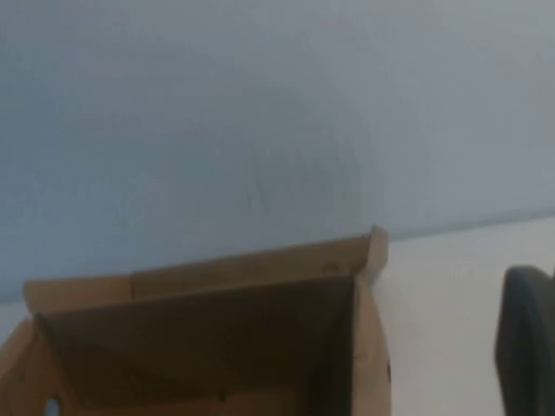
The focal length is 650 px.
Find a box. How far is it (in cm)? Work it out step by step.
Pixel: (254, 349)
Edge pixels: (11, 335), (383, 335)
Apparent size = 383 - 11 = 372 px
Physical size ~ 33.9 cm
Depth = focal length * physical size / apparent size = 650 * 33.9 / 372 = 59.2 cm
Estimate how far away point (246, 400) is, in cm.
62.2
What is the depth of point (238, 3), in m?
0.678
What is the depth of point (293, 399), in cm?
61.0
